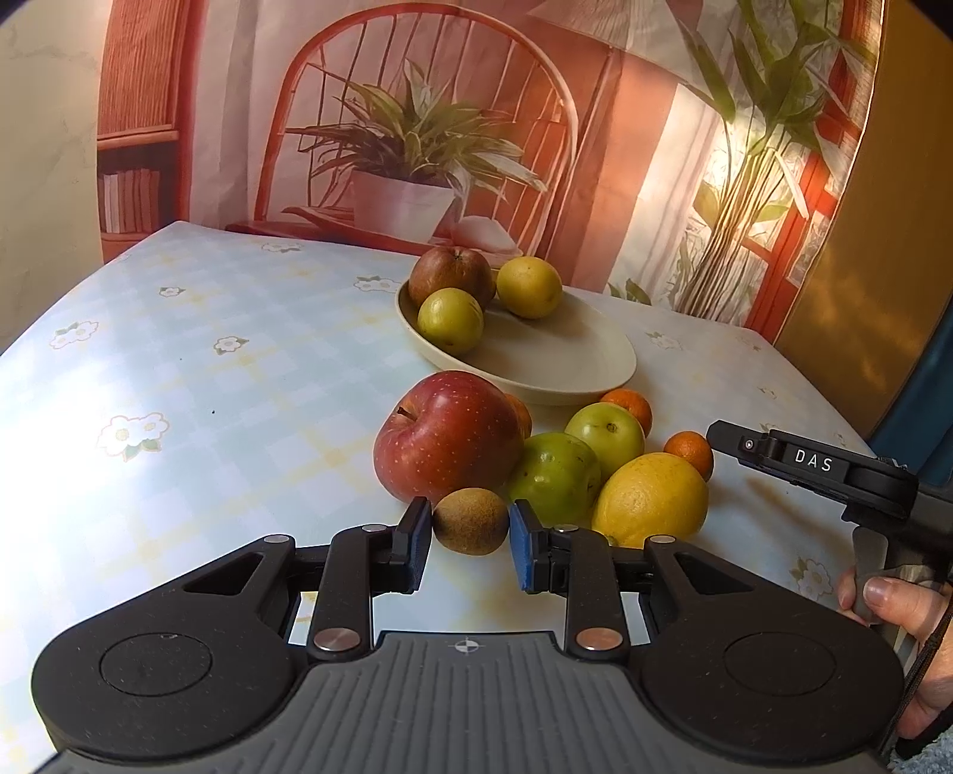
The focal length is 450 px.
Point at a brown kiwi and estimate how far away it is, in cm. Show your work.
Position in the image: (471, 520)
Edges: (470, 487), (470, 555)
Apparent size = 555 - 487 = 68 px
True size ≈ 2.3 cm
Distance = focal length × true size / apparent size = 450 × 2.3 / 68 = 15.2 cm
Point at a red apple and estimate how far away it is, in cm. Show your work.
Position in the image: (451, 433)
Edges: (373, 455), (516, 417)
Apparent size = √((516 - 373)² + (455 - 417)²) = 148 px
True size ≈ 6.5 cm
Distance = focal length × true size / apparent size = 450 × 6.5 / 148 = 19.8 cm
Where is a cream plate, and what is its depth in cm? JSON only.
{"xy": [564, 358], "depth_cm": 35.4}
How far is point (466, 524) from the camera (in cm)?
14.2
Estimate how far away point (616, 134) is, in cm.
49.4
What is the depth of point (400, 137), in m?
0.49
